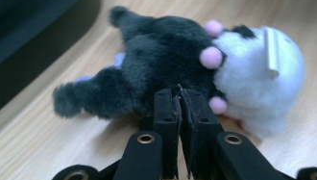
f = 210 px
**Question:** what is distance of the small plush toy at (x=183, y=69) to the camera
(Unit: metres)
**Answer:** 0.100

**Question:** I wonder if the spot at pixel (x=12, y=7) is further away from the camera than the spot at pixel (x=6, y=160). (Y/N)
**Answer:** Y

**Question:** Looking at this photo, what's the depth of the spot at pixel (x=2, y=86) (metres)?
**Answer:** 0.145

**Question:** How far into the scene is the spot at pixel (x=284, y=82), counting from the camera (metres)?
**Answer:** 0.102

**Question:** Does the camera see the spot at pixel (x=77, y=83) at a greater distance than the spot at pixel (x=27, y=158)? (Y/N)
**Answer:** N

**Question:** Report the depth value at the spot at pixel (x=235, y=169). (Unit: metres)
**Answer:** 0.054

